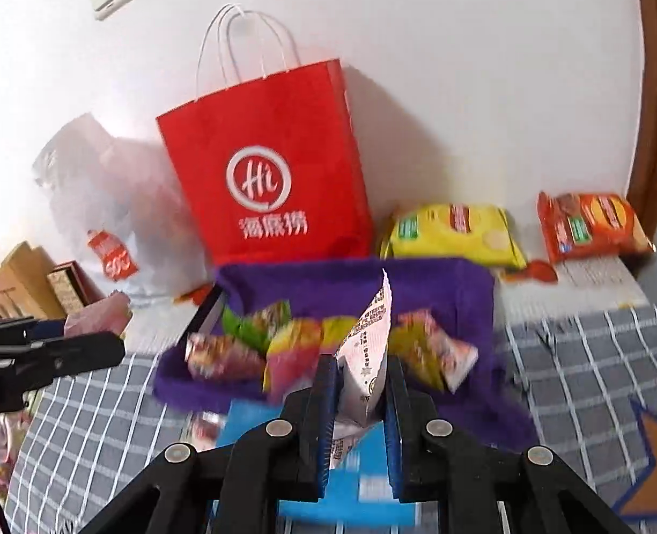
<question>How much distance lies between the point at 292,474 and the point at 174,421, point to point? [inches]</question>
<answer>12.3 inches</answer>
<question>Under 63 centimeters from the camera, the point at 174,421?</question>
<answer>yes</answer>
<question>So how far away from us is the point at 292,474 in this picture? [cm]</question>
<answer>6.7 centimeters</answer>
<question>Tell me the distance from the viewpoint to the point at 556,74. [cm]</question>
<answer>31.2 centimeters</answer>
